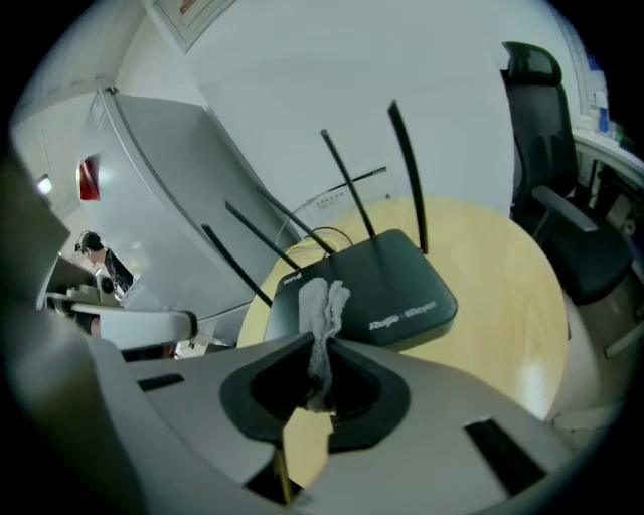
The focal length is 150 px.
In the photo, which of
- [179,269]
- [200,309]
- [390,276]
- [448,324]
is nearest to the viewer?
[448,324]

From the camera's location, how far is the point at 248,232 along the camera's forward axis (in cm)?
56.8

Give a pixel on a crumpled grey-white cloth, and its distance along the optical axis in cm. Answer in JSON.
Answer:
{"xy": [324, 303], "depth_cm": 11.7}

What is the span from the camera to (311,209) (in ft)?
1.849

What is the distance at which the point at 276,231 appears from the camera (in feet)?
2.598

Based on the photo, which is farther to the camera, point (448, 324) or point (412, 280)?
point (412, 280)

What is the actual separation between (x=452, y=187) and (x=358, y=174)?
0.337 metres

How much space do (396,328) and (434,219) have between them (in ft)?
0.862

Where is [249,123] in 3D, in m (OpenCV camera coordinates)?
(-0.235, -0.442, 0.385)

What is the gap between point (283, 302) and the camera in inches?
9.98

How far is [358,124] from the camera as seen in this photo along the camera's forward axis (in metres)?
0.358

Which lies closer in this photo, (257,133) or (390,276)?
(390,276)

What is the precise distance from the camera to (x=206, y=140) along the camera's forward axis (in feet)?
1.543

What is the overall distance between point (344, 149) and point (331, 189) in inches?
5.46

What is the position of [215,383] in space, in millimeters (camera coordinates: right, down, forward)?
(-34, 41, 35)

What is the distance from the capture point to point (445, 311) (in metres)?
0.120

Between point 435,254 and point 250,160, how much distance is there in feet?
2.023

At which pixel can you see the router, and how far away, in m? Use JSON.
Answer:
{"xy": [377, 287], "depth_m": 0.185}

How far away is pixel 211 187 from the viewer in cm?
44.8
